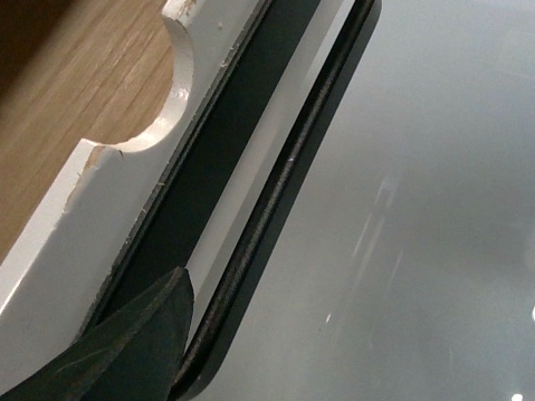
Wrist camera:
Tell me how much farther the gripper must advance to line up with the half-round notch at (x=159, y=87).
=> 0.119 metres
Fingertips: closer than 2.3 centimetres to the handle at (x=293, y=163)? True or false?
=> false
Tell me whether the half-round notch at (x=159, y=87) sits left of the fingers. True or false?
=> true
